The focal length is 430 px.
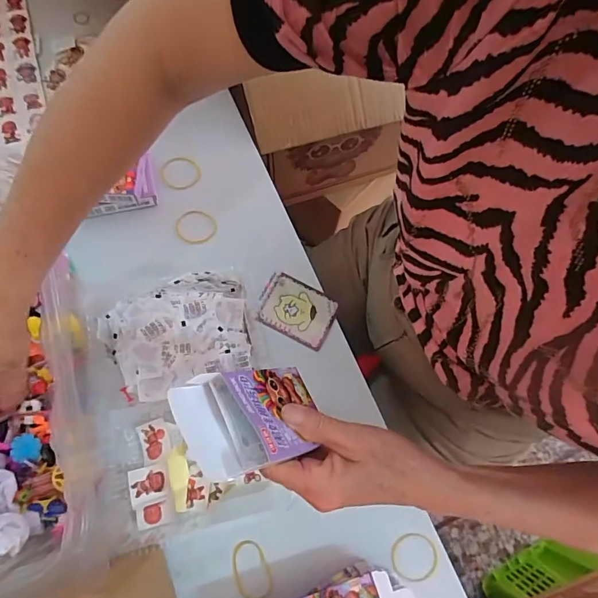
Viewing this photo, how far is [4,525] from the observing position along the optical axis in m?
0.340

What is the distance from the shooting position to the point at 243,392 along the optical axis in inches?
11.04

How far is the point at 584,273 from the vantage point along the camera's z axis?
26.1 cm

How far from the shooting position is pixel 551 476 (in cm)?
32.2

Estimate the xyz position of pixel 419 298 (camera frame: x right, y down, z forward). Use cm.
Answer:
(12.2, -0.1, 42.9)

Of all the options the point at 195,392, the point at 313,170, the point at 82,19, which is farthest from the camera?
the point at 313,170

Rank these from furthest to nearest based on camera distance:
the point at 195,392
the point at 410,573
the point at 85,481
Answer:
the point at 410,573, the point at 85,481, the point at 195,392

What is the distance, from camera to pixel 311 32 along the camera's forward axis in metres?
0.226

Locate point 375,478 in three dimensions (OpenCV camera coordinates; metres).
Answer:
(0.051, 0.120, 0.286)

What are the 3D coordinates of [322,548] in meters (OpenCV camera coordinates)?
(0.023, 0.242, 0.415)

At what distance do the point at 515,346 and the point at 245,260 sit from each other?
0.294m

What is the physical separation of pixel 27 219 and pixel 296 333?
27.1 cm

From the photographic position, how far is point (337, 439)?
29.2 centimetres

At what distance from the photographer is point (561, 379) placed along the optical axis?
283 millimetres

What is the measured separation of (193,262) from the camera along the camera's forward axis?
48.7cm

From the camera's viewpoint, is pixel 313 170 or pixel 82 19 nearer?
pixel 82 19

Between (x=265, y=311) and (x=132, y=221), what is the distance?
18.6cm

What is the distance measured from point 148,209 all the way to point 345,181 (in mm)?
562

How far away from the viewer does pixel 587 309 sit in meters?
0.268

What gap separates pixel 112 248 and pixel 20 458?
224mm

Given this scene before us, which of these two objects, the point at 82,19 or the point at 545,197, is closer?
the point at 545,197

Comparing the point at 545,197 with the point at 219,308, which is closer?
the point at 545,197

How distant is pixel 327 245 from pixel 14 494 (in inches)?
17.58
